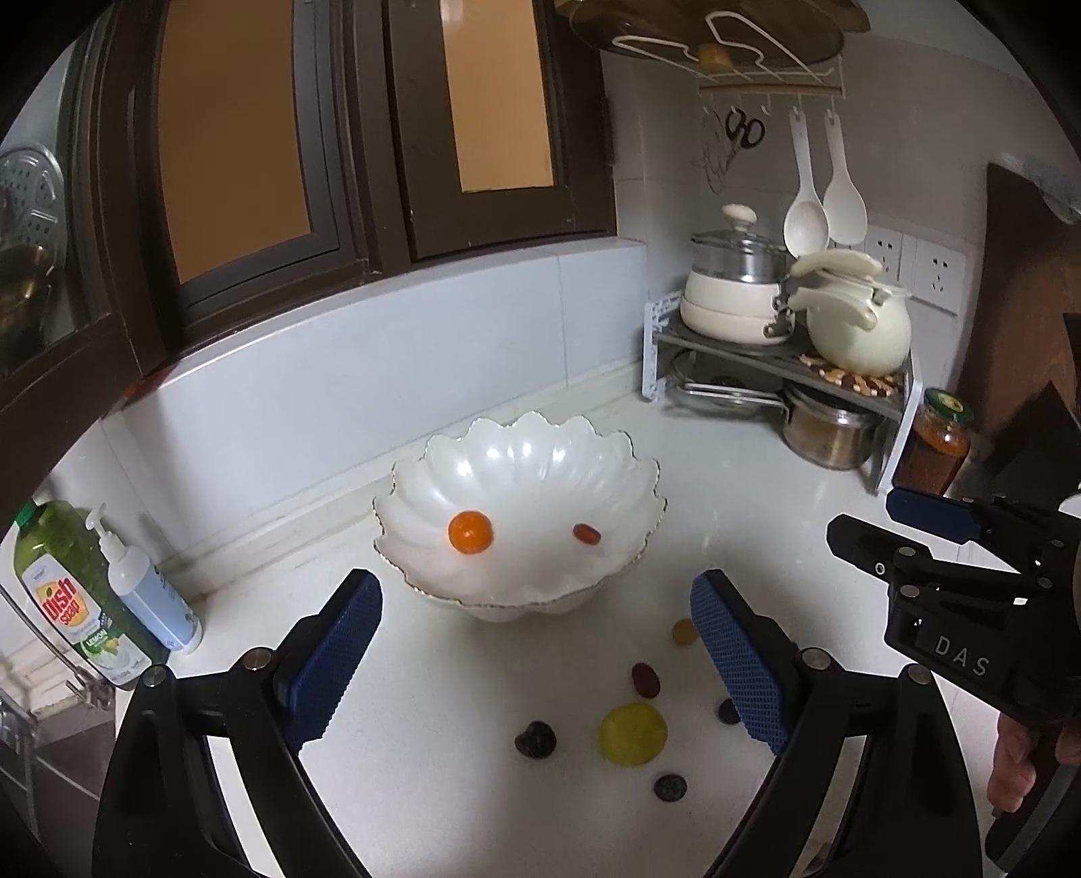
Q: is the small orange fruit at (471, 535) less than 3.9 inches across
Return JSON.
A: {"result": true}
Q: Tell me: is the small orange fruit at (471, 535) closer to or farther from the camera than the dark fruit at (534, 742)? Return JSON.
A: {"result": "farther"}
Q: The shell-shaped white dish at (538, 477) stays put while the dark fruit at (534, 742) is moved to it. Is that move closer to the camera or farther from the camera? Return JSON.
A: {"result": "farther"}
Q: Moving the shell-shaped white dish at (538, 477) toward the dark fruit at (534, 742): up or down, as seen in the picture? Return JSON.
A: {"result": "down"}
